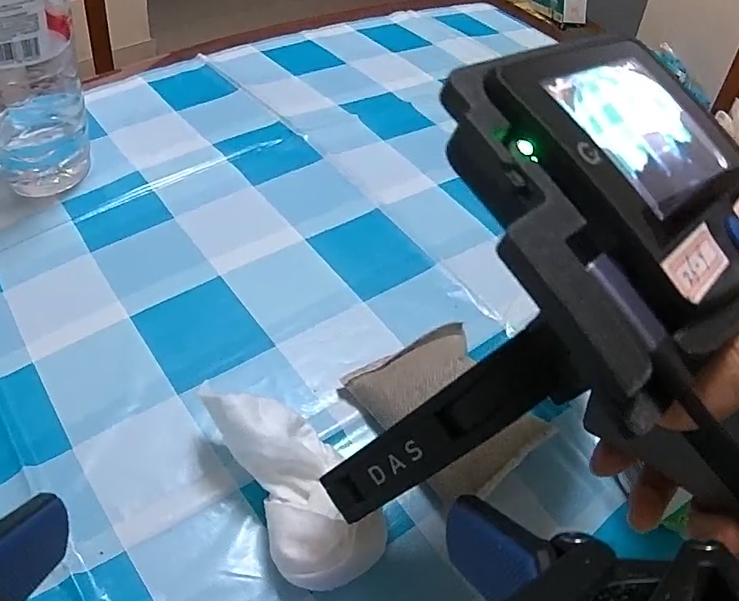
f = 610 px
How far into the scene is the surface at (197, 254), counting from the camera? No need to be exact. 13 inches
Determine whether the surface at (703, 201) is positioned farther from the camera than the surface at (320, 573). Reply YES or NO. NO
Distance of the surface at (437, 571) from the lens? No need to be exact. 9 inches
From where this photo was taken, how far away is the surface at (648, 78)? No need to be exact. 6 inches
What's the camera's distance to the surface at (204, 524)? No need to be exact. 9 inches
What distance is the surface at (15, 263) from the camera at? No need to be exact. 12 inches
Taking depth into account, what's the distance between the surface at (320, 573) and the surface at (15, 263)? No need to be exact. 10 inches
